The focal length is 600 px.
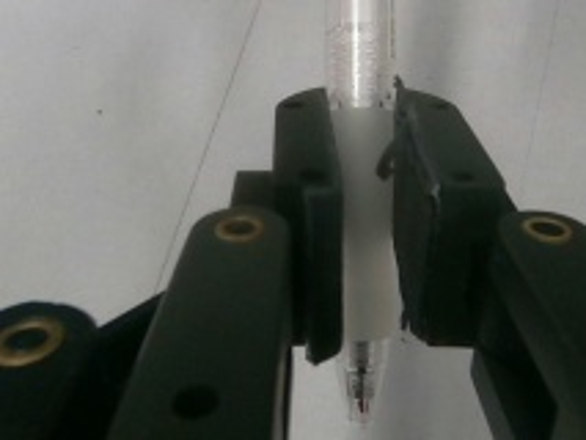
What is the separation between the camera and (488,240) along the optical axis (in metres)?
0.081

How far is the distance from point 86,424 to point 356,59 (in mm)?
64

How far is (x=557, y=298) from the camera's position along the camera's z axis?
6.6 centimetres

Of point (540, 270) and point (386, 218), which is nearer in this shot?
point (540, 270)

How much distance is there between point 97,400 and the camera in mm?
67

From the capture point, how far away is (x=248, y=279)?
7.1 centimetres

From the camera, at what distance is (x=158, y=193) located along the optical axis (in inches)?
7.02

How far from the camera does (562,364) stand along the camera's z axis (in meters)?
0.061

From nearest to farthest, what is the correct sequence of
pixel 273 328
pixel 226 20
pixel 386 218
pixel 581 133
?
1. pixel 273 328
2. pixel 386 218
3. pixel 581 133
4. pixel 226 20

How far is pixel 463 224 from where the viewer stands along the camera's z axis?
0.081 metres

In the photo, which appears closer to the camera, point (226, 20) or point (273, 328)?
point (273, 328)

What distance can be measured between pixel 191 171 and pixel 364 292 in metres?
0.093

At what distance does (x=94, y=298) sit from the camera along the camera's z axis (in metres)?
0.172

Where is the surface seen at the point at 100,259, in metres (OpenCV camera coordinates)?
(-0.055, 0.011, 0.175)

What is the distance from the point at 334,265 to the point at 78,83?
140mm

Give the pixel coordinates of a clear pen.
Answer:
[359,20]

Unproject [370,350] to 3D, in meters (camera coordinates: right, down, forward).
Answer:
(0.013, 0.022, 0.100)

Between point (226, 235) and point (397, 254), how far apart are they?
31 mm
